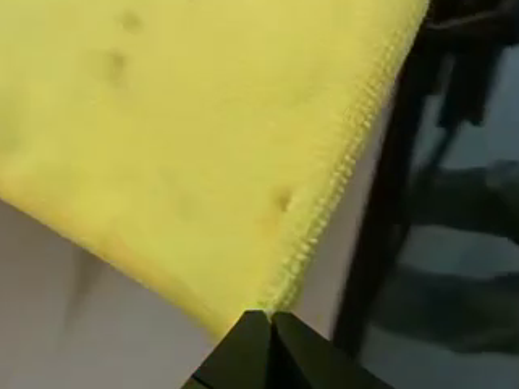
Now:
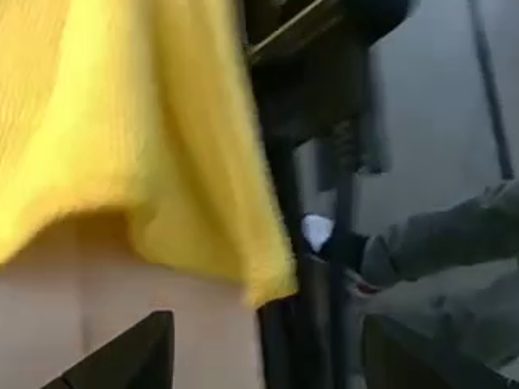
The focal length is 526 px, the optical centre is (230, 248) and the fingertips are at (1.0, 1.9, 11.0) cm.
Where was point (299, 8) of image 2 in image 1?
[473, 12]
